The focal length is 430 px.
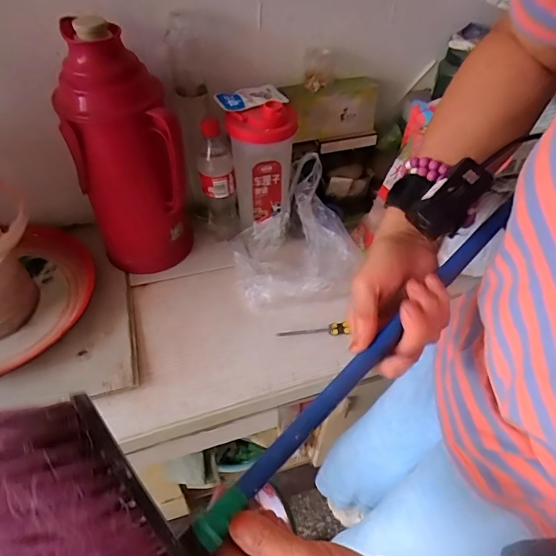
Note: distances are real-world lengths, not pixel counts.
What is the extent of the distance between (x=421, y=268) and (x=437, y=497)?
26.1 centimetres

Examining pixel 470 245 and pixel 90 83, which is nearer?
pixel 470 245

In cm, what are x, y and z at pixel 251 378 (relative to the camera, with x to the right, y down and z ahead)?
(-4.1, 15.4, 65.6)

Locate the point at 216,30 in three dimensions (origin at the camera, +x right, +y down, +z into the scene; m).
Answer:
(-0.095, -0.386, 0.668)

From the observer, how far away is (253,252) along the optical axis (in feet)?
2.66

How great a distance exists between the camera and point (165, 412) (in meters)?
0.62

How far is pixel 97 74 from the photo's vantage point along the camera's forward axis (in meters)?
0.55

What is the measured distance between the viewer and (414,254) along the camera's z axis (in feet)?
1.25

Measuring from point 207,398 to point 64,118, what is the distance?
1.428 feet

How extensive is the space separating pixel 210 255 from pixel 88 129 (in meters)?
0.32

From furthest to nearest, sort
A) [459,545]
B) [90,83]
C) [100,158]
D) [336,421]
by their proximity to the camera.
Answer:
[336,421] → [100,158] → [90,83] → [459,545]

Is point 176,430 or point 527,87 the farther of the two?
point 176,430

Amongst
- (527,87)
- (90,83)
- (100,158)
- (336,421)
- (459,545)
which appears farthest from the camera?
(336,421)

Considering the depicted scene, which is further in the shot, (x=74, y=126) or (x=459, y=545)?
(x=74, y=126)

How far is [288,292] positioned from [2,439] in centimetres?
53.9

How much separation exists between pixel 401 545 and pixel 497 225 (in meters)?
0.40

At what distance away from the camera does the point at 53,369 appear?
2.099 feet

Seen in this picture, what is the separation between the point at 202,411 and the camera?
0.62 m

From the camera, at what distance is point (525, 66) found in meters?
0.38

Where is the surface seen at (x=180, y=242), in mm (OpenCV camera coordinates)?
(-180, -65, 787)

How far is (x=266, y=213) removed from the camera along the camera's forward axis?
77.6 centimetres

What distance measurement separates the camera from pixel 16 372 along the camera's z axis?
622mm

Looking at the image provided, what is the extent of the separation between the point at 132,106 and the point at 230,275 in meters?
0.33
